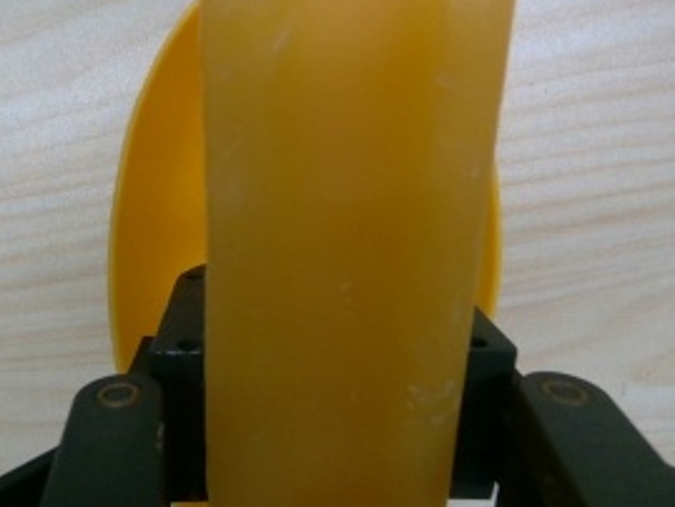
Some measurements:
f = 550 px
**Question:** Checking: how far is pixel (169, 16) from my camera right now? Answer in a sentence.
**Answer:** Pixel (169, 16) lies at roughly 15.4 cm from the camera.

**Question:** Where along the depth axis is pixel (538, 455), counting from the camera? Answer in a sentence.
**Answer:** From the viewpoint of this photo, pixel (538, 455) is 6.8 cm away.

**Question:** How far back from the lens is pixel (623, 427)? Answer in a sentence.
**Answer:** In camera coordinates, pixel (623, 427) has a depth of 6.9 cm.

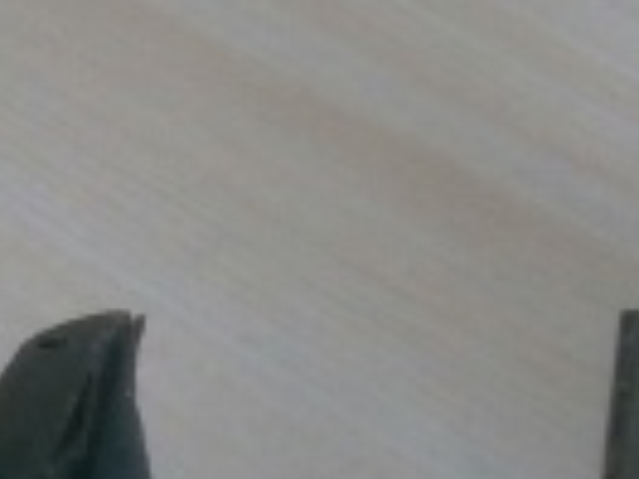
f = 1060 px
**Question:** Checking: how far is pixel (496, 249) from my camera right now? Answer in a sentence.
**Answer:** Pixel (496, 249) lies at roughly 17.8 cm from the camera.

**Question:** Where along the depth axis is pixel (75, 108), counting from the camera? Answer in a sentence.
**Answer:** From the viewpoint of this photo, pixel (75, 108) is 19.4 cm away.

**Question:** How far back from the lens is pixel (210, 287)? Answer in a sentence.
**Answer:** In camera coordinates, pixel (210, 287) has a depth of 17.5 cm.

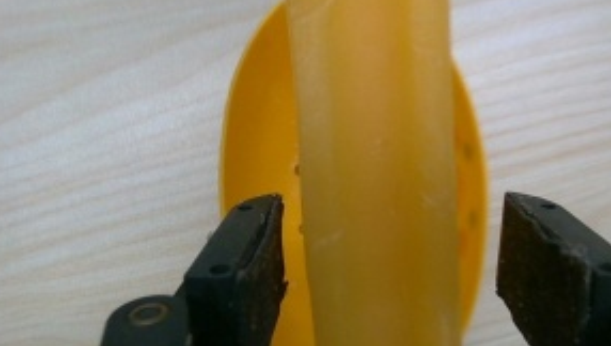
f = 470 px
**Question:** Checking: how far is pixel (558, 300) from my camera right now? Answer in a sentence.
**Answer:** Pixel (558, 300) lies at roughly 7.4 cm from the camera.

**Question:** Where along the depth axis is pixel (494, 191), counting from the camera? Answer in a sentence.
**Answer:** From the viewpoint of this photo, pixel (494, 191) is 19.2 cm away.

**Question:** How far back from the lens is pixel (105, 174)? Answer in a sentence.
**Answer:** In camera coordinates, pixel (105, 174) has a depth of 19.2 cm.

